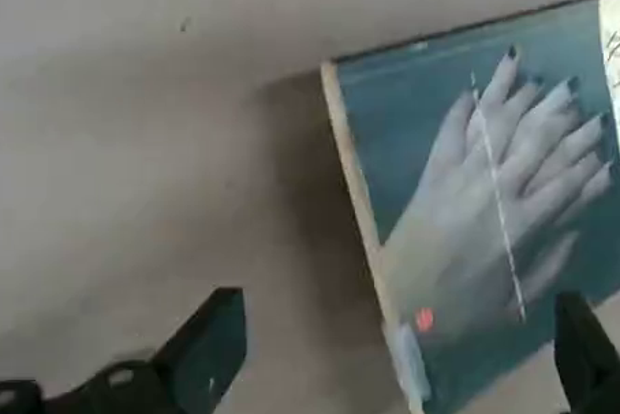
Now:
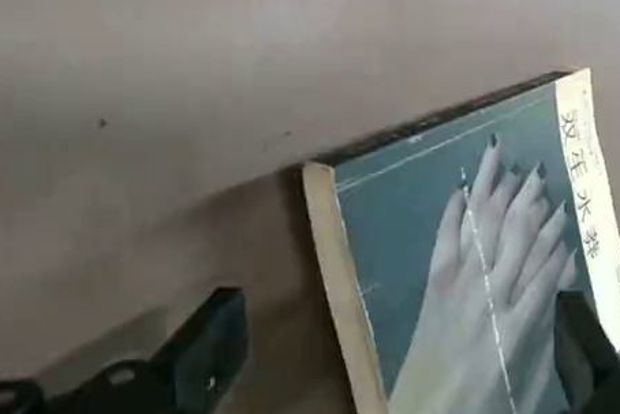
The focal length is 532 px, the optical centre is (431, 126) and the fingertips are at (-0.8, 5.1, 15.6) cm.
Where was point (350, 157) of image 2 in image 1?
[353, 58]
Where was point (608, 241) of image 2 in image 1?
out of view
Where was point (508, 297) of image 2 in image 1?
[519, 190]
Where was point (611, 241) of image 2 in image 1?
out of view
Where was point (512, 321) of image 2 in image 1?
[522, 212]
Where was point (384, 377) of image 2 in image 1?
[379, 228]
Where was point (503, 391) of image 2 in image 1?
[506, 268]
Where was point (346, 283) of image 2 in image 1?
[350, 155]
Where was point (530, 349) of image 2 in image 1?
[541, 239]
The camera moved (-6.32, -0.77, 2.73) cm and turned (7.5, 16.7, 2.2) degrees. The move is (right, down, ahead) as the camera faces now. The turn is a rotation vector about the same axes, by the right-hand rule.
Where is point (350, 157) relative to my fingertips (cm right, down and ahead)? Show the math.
Same point in image 1: (353, 58)
Lens distortion: small
Corrected for the turn = (353, 58) rotated by (-7.5, -16.7, -2.2) degrees = (182, 132)
Parallax in x = 182 − 350 = -168 px
Pixels from centre = 182 − 431 = -249 px
Depth = (focal length × move right − pixels from centre × move ahead) / parallax = (532 × (-6.32) − (-249) × 2.73) / (-168) = (-3362.24 − (-679.77)) / (-168) = -2682.47 / (-168) = 16.0 cm
Right of the camera = (x − centre x) × depth / focal length = (350 − 431) × 16.0 / 532 = -2.4 cm
Down from the camera = (y − centre y) × depth / focal length = (157 − 126) × 16.0 / 532 = 0.9 cm
From the fingertips = (right, down, depth) − fingertips = (-2.4, 0.9, 16.0) − (-0.8, 5.1, 15.6) = (-1.6, -4.2, 0.4) cm
If I closed now, would that point be between the fingertips? no
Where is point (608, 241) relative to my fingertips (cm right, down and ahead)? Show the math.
Same point in image 1: out of view, so can't triangulate
Depth by eye ≈ 31.4 cm
Right of the camera = (x − centre x) × depth / focal length = (608 − 431) × 31.4 / 532 = 10.4 cm
Down from the camera = (y − centre y) × depth / focal length = (241 − 126) × 31.4 / 532 = 6.8 cm
From the fingertips = (right, down, depth) − fingertips = (10.4, 6.8, 31.4) − (-0.8, 5.1, 15.6) = (11.2, 1.7, 15.8) cm
If I closed now, would that point be between the fingertips? no
